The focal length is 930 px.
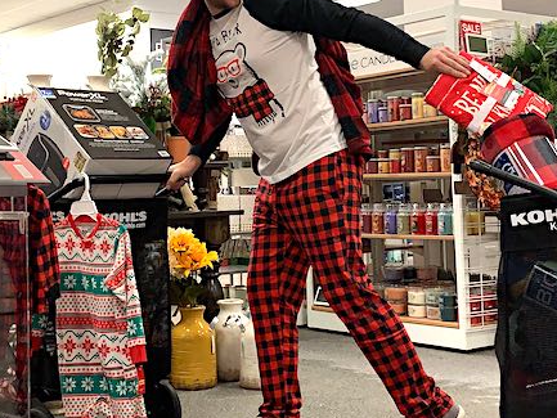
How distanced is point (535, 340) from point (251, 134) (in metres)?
1.14

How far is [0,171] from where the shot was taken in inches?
90.8

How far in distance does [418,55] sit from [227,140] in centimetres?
418

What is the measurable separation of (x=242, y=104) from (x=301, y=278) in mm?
600

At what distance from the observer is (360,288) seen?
9.30 ft

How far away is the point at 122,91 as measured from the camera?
455 centimetres

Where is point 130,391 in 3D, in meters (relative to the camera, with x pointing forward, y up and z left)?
(2.85, -0.56, 0.45)

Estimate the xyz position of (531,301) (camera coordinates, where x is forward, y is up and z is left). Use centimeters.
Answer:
(235, -23, -63)

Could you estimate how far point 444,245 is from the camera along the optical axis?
5806mm

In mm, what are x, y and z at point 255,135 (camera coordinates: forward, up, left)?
(2990, 237, 76)

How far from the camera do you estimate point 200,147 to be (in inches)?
124

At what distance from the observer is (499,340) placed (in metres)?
2.42

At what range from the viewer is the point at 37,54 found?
13.8 m

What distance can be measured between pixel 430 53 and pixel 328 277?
0.75m

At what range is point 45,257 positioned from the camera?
8.84ft

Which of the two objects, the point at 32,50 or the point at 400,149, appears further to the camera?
the point at 32,50

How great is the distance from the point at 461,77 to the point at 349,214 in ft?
2.00

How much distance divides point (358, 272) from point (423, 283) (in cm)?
288

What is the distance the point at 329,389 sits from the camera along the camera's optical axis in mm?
4107
